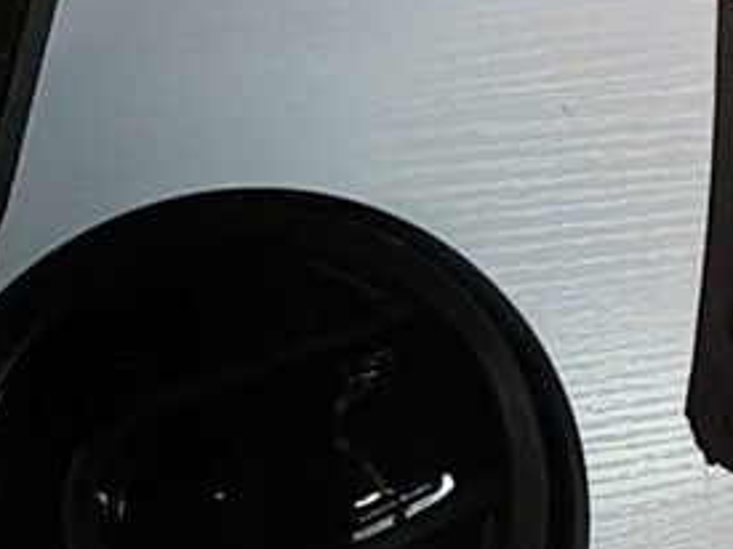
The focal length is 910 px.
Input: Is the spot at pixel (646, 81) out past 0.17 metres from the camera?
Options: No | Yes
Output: Yes
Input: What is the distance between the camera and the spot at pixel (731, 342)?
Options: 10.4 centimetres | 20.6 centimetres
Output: 10.4 centimetres
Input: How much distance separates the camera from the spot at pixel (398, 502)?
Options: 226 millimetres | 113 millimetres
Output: 113 millimetres
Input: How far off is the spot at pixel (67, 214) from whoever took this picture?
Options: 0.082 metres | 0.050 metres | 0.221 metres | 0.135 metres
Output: 0.221 metres
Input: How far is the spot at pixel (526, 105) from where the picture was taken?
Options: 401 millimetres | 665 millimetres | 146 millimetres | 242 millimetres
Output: 242 millimetres
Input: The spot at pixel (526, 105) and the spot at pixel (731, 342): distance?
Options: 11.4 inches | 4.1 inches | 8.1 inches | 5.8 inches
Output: 5.8 inches
